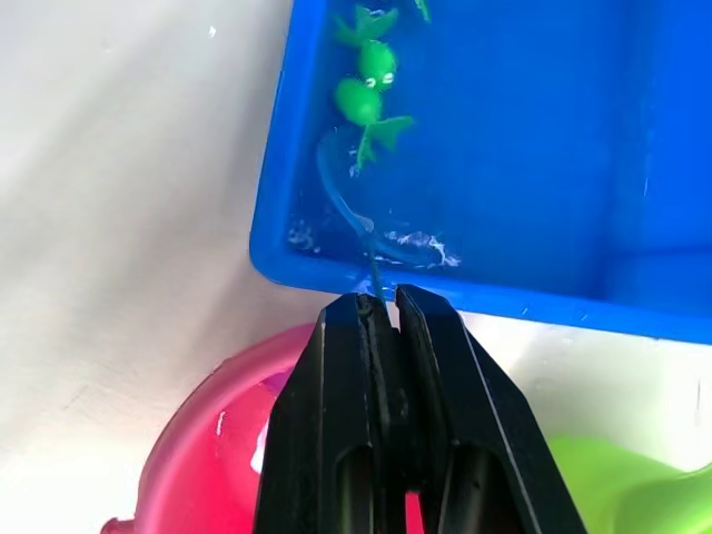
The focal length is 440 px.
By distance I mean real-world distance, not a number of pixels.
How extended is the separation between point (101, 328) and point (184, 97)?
115 millimetres

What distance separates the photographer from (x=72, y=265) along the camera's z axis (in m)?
0.197

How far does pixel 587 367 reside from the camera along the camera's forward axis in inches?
8.89

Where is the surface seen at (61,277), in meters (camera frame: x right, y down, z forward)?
(-0.134, 0.007, 0.196)

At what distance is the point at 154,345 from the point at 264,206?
110 mm

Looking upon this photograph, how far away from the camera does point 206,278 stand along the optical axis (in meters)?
0.205

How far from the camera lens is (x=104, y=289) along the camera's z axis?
198 millimetres

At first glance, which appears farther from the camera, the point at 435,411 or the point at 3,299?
the point at 3,299

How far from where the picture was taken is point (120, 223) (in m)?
0.201

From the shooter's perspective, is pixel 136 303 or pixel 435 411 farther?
pixel 136 303

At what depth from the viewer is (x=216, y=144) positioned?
0.684 ft

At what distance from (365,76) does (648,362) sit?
0.680ft

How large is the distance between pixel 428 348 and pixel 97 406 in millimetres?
190

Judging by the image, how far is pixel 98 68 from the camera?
205 millimetres

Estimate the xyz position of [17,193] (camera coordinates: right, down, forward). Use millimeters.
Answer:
(-154, -32, 195)

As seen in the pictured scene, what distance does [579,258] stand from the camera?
21.0 centimetres

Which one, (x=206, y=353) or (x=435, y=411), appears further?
(x=206, y=353)

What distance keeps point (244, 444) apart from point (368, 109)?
15.2cm

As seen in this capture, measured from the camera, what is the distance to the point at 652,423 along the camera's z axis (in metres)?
0.235

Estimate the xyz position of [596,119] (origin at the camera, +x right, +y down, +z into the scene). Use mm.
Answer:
(118, -70, 213)
